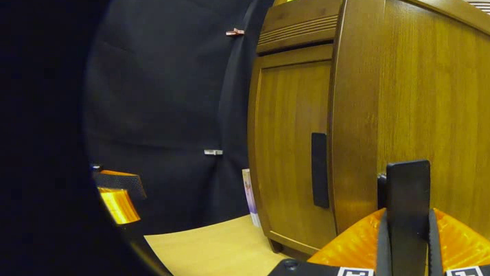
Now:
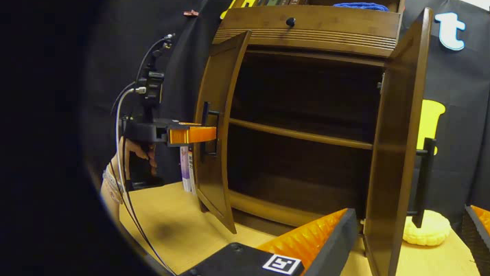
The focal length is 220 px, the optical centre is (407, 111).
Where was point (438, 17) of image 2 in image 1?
out of view
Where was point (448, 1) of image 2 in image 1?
out of view
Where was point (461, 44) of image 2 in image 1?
out of view
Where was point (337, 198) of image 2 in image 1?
hidden
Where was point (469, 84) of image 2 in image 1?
out of view
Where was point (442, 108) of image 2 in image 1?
out of view
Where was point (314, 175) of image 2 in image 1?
hidden
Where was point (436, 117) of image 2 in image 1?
out of view
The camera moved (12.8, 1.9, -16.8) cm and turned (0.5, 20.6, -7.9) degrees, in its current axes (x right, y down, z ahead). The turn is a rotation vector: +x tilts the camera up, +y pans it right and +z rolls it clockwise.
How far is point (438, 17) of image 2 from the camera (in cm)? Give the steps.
Match in image 1: out of view, so can't triangulate
Depth ≈ 117.2 cm
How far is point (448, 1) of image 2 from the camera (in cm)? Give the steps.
Match in image 1: out of view, so can't triangulate
Depth ≈ 122.8 cm
